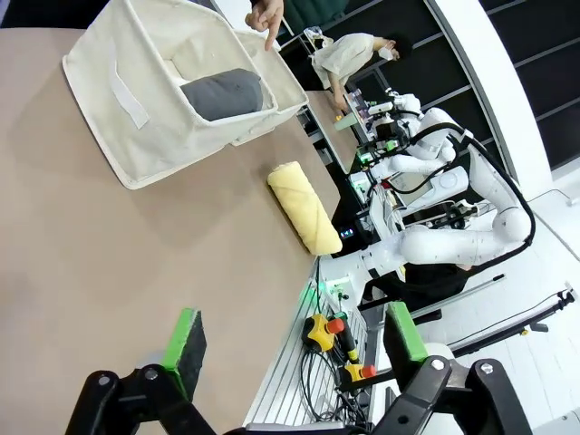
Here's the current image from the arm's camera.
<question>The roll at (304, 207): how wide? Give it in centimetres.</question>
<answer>8.1</answer>
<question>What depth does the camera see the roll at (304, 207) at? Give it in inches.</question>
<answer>27.6</answer>
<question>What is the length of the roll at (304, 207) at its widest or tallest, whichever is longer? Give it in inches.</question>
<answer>8.7</answer>
